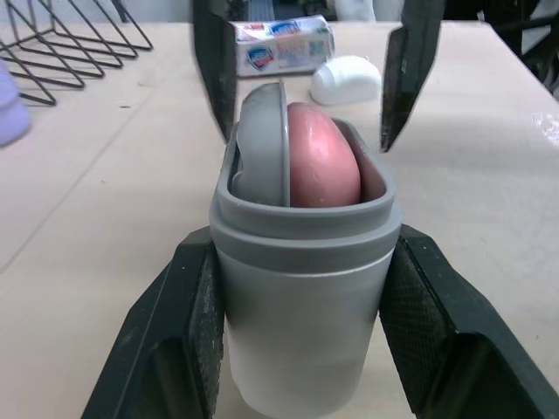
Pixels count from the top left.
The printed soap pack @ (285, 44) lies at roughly 13.8 inches from the camera.
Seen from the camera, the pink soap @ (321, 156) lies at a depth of 3.0 inches.
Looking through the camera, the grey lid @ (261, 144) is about 2.8 inches away.
